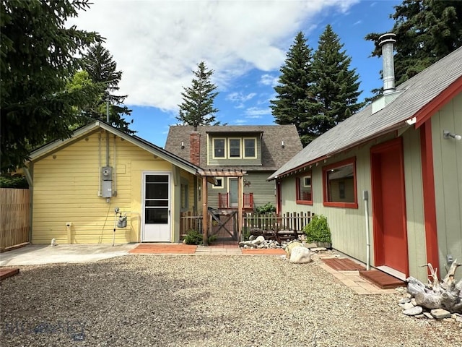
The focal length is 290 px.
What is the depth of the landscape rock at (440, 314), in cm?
371.9
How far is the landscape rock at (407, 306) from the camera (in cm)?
406.2
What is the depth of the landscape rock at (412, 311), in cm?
387.5
